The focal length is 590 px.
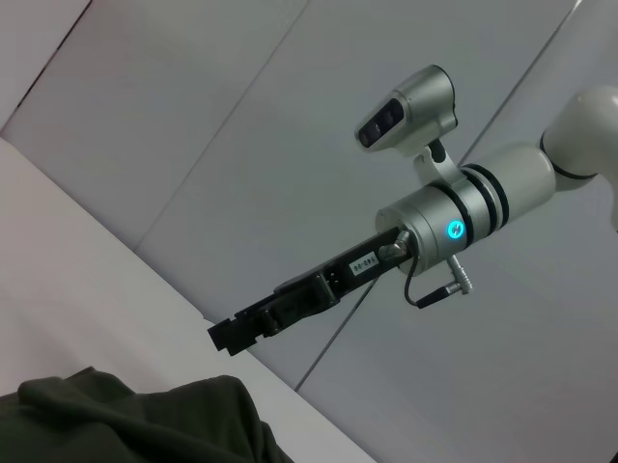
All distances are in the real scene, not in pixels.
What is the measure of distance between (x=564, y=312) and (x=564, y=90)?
0.320 meters

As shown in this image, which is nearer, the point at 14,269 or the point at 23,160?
the point at 14,269

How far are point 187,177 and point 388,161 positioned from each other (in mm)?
348

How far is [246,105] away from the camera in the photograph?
1.002 meters

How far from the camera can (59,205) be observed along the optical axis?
979 mm

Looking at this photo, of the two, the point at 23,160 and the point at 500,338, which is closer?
the point at 500,338

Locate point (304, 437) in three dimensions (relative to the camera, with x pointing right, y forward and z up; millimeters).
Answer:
(3, 745, -255)

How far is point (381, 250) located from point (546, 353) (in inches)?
19.19

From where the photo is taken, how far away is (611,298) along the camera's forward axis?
808mm

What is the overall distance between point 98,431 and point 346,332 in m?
0.562

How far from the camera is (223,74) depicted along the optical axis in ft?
3.353

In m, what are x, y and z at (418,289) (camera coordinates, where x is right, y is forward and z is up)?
(0.173, 0.877, -0.081)

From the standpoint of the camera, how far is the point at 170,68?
105.2cm

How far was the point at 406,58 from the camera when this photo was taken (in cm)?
93.2

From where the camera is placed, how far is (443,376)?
0.850 metres

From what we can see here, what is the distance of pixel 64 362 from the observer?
519mm

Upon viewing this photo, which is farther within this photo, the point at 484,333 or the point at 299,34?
the point at 299,34

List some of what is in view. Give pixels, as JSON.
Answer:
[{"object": "shirt", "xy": [136, 420]}]
